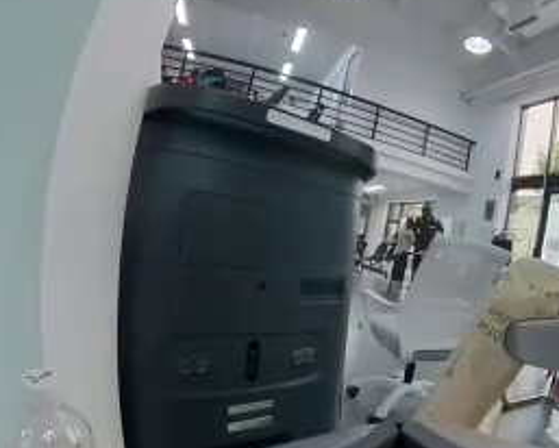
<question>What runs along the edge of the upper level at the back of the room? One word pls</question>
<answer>Railing</answer>
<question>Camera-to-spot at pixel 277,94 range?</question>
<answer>5.86 m.</answer>
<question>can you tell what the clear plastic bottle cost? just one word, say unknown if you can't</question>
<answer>Unknown</answer>
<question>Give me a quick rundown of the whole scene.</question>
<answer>It's a bright indoor space with a tall dark cabinet-like unit in the foreground and part of a clear bottle at the lower left. A light-coloured office chair and a beige cylindrical part with dark lettering are on the right. Behind them are large windows and an upper level.</answer>
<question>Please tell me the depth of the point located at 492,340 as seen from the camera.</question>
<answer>Depth: 0.16 m.</answer>
